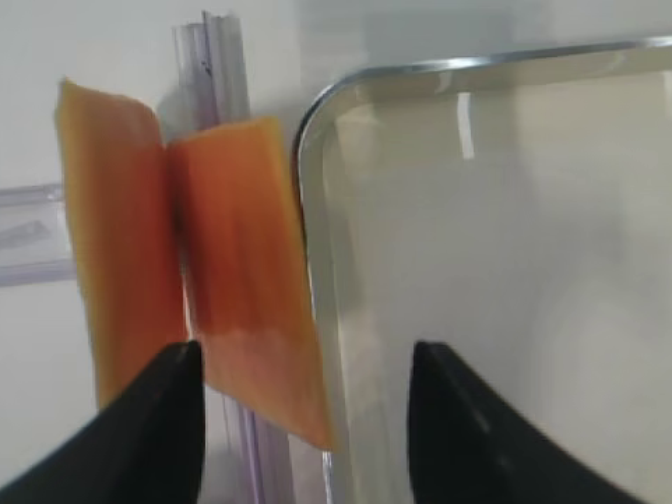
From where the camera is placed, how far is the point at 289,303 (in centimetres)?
16.9

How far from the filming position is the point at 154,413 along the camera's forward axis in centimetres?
9.1

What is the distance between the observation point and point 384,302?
0.842 ft

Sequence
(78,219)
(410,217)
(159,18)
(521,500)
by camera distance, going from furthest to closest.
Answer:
1. (410,217)
2. (159,18)
3. (78,219)
4. (521,500)

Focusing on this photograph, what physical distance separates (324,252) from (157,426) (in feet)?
0.529

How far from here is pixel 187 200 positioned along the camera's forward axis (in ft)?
0.698

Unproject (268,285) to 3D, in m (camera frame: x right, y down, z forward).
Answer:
(-0.017, 0.009, 0.176)

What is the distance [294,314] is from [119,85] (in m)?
0.119

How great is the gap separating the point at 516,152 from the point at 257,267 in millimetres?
117

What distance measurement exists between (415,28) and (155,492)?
18.9 cm

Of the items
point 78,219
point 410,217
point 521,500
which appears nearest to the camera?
point 521,500

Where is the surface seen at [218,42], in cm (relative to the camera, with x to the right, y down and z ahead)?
(-4.1, -7.3, 23.2)

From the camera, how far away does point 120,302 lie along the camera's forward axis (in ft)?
0.523

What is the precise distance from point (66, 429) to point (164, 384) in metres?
0.186

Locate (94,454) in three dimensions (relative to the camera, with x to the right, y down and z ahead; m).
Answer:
(-0.028, 0.024, 0.081)

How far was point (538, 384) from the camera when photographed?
0.872 ft

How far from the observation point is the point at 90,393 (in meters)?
0.258

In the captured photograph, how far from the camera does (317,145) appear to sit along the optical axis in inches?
9.47

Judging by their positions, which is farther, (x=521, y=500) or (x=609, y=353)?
(x=609, y=353)

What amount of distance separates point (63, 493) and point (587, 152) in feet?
0.726

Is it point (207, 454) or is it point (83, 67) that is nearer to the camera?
point (83, 67)

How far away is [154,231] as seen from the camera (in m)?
0.196
